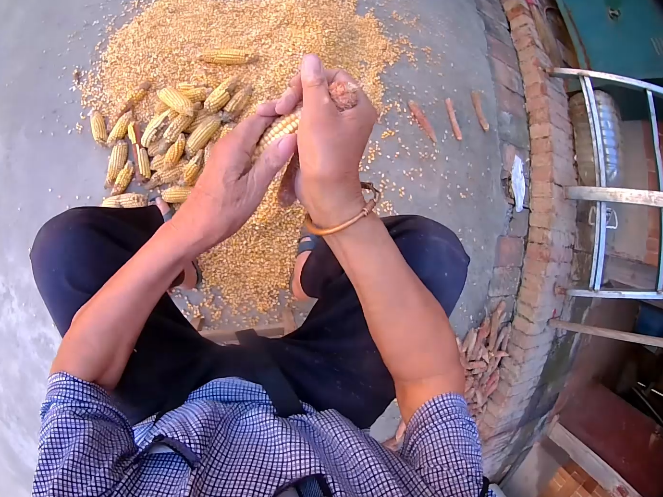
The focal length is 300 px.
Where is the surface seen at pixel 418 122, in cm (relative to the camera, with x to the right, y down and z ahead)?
(26.3, -36.2, 78.3)

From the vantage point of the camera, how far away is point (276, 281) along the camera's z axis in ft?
2.486

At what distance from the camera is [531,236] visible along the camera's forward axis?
3.092 ft

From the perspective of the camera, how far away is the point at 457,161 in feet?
2.751

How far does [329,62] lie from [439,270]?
620mm

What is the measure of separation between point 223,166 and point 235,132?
0.098 feet

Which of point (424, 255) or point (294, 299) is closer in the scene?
point (424, 255)

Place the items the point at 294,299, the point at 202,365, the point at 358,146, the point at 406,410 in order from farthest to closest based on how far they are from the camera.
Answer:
the point at 294,299 → the point at 202,365 → the point at 406,410 → the point at 358,146

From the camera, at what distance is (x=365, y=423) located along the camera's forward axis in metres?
0.395

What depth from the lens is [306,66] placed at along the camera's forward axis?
200mm

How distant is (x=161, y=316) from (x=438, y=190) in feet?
2.574

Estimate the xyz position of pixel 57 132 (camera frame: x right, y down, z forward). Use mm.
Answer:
(-743, -342, 509)

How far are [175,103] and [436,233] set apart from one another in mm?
583

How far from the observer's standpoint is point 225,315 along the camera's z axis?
0.733m

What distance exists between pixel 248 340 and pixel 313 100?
13.62 inches

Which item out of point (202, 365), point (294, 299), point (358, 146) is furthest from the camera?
point (294, 299)

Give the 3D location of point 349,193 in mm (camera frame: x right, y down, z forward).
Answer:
(15, -42, 226)

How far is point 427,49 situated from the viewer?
2.460ft

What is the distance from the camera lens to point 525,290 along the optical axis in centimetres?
96.9

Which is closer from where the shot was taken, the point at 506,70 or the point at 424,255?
the point at 424,255

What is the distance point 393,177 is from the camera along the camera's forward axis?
2.609ft

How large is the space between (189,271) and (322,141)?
0.593 metres
